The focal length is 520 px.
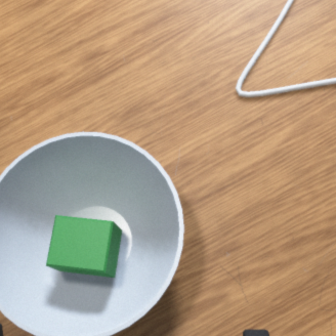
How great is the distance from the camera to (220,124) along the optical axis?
0.437 meters

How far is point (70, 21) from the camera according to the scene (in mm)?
486

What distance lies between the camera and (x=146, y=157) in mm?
380

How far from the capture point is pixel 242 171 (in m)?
0.423

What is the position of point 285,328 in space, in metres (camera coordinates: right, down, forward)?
(0.087, 0.118, 0.382)

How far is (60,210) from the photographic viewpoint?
1.390ft

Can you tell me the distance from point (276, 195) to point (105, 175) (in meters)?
0.138

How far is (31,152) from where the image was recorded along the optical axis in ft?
1.278

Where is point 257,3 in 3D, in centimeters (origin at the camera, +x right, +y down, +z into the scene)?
(8.1, -14.8, 46.9)

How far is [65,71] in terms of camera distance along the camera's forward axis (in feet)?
1.541

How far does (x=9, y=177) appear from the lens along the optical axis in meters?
0.391

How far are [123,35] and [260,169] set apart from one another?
177 millimetres

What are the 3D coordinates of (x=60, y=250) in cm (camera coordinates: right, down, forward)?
(-7.8, 6.0, 37.7)

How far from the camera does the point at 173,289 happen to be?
40.0cm
